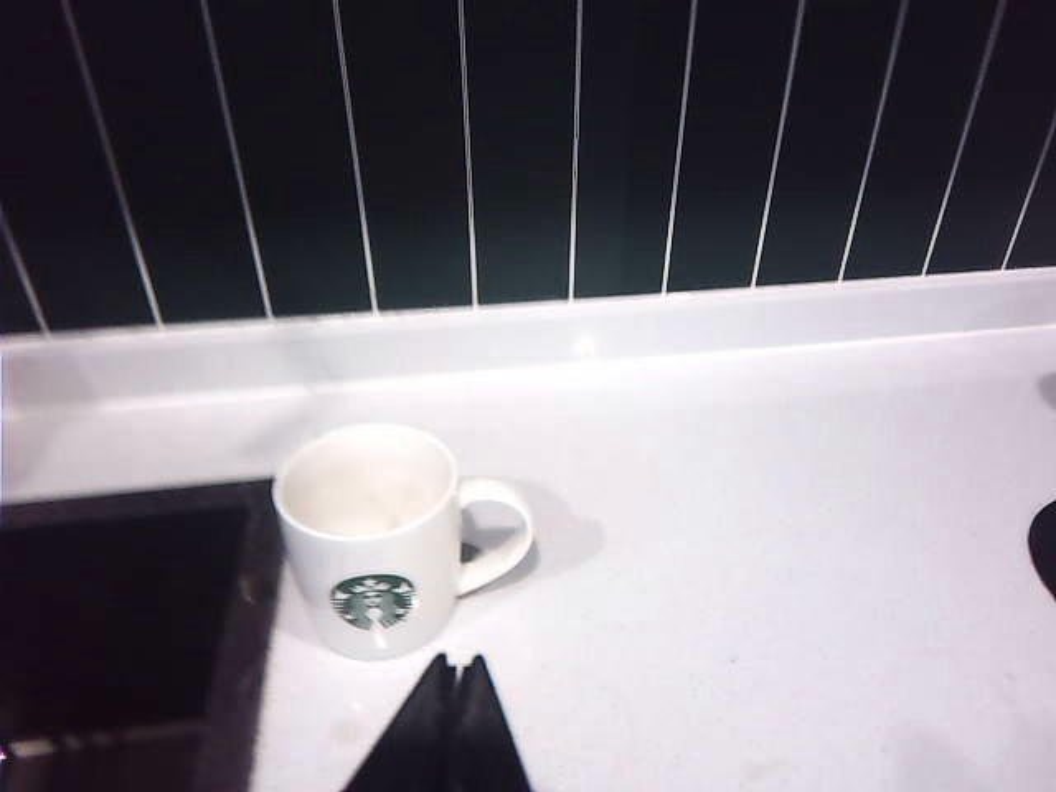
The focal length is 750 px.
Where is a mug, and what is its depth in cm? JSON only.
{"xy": [377, 538], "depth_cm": 33.1}
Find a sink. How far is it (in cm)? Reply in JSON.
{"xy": [116, 612], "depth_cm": 43.4}
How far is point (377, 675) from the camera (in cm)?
37.5
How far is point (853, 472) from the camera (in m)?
0.51
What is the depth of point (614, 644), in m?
0.39
